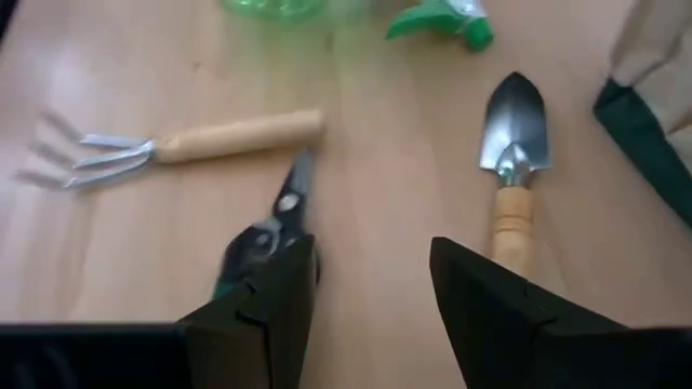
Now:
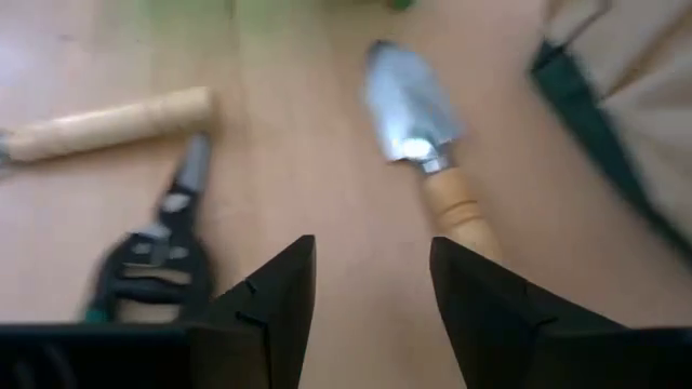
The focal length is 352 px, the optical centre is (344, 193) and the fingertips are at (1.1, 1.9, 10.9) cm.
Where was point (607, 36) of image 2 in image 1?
[670, 80]
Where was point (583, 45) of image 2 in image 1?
[648, 87]
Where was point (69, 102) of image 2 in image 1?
[198, 116]
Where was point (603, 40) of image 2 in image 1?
[667, 84]
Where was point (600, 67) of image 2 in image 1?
[663, 106]
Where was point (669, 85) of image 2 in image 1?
out of view
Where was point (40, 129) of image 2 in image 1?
[183, 137]
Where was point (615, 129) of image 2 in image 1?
[680, 160]
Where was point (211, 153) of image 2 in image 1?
[314, 164]
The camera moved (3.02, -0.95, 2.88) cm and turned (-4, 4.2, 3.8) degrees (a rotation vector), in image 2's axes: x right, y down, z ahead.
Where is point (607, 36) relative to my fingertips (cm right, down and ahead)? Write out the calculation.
In image 1: (670, 80)
Lens distortion: small
Corrected for the turn = (670, 80) rotated by (4, -4.2, -3.8) degrees = (624, 40)
Parallax in x = 624 − 607 = 17 px
Pixels from centre = 624 − 344 = 280 px
Depth = (focal length × move right − pixels from centre × move ahead) ÷ parallax = (352 × 3.02 − 280 × 2.88) ÷ 17 = (1063.04 − 806.4) ÷ 17 = 256.64 ÷ 17 = 15.1 cm
Right of the camera ≈ 11.5 cm
Down from the camera ≈ -6.9 cm
Offset = (right, down, depth) − fingertips = (11.5, -6.9, 15.1) − (1.1, 1.9, 10.9) = (10.4, -8.8, 4.2) cm
Is that point where the fingertips would close? no
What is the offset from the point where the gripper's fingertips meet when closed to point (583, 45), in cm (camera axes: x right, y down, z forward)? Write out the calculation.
In image 1: (648, 87)
Lens distortion: small
Corrected for the turn = (648, 87) rotated by (4, -4.2, -3.8) degrees = (604, 48)
Parallax in x = 604 − 583 = 21 px
Pixels from centre = 604 − 344 = 260 px
Depth = (focal length × move right − pixels from centre × move ahead) ÷ parallax = (352 × 3.02 − 260 × 2.88) ÷ 21 = (1063.04 − 748.8) ÷ 21 = 314.24 ÷ 21 = 15.0 cm
Right of the camera ≈ 10.3 cm
Down from the camera ≈ -6.4 cm
Offset = (right, down, depth) − fingertips = (10.3, -6.4, 15.0) − (1.1, 1.9, 10.9) = (9.2, -8.3, 4.1) cm
Is that point where the fingertips would close? no
